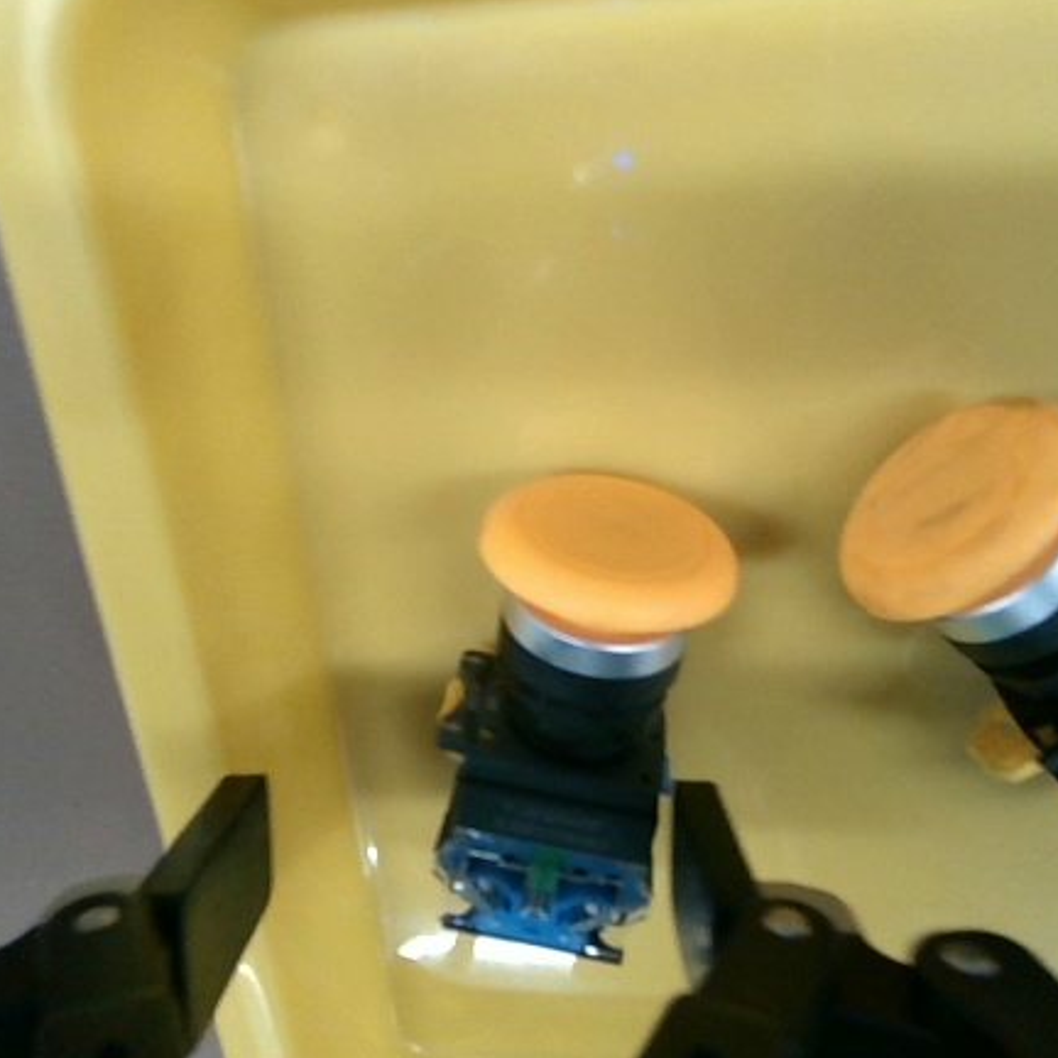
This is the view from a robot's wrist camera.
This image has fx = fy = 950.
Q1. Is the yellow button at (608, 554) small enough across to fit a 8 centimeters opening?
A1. Yes.

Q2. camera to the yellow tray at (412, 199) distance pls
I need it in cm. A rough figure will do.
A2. 15

